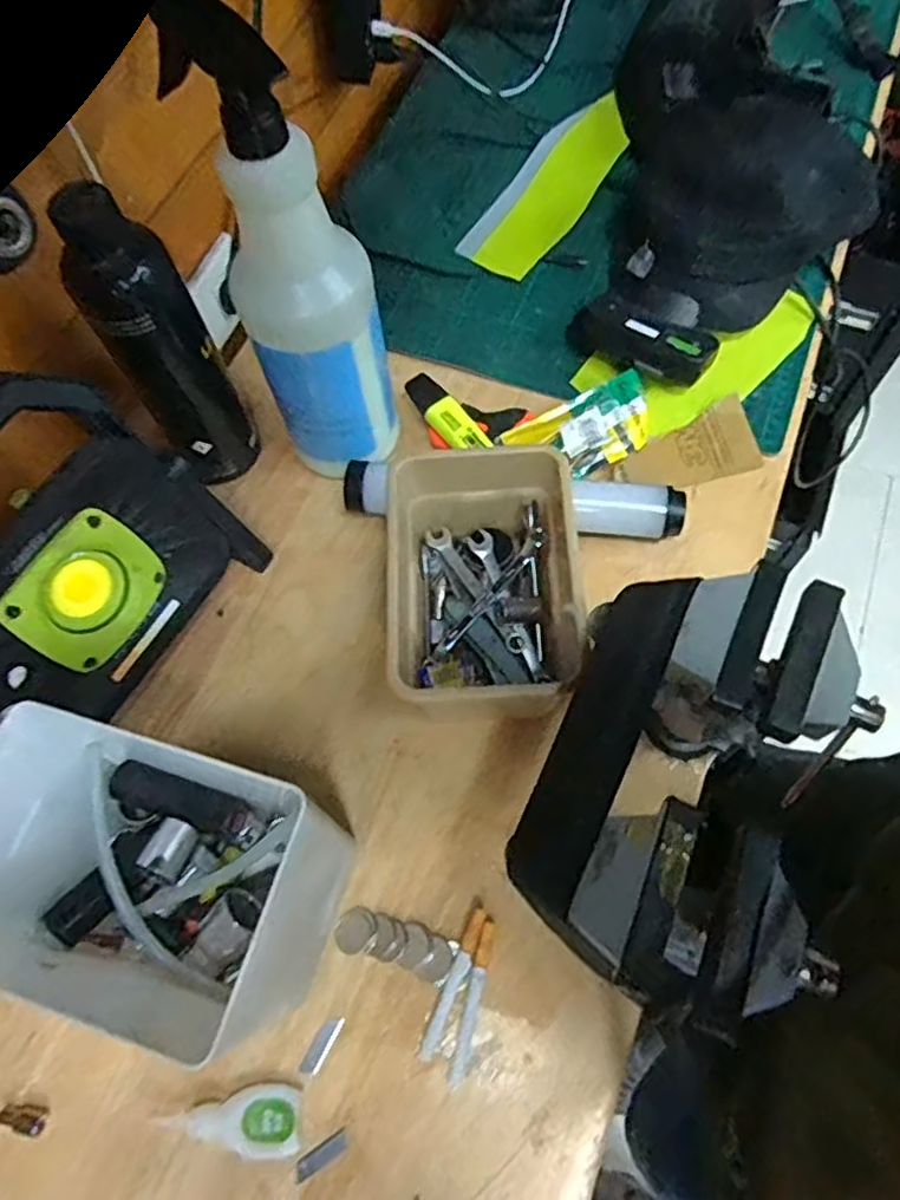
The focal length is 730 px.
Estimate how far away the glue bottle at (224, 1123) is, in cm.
39.7
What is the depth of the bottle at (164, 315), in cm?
47.8
